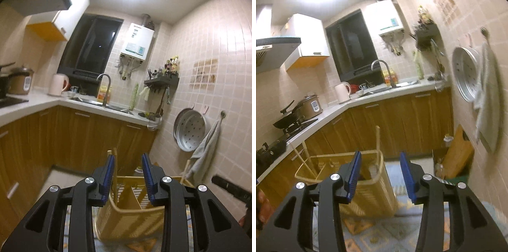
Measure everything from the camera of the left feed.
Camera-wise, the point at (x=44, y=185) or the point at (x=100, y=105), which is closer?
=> The point at (x=44, y=185).
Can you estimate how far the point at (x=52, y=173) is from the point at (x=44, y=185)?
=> 21.4 centimetres.
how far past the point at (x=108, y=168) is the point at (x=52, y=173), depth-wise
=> 98.1 centimetres.
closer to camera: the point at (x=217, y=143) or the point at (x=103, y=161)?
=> The point at (x=217, y=143).
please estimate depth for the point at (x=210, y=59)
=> 59.7 centimetres.
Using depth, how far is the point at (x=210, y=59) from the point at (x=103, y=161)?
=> 137.1 centimetres.
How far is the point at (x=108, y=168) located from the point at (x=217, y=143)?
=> 65.1 centimetres.
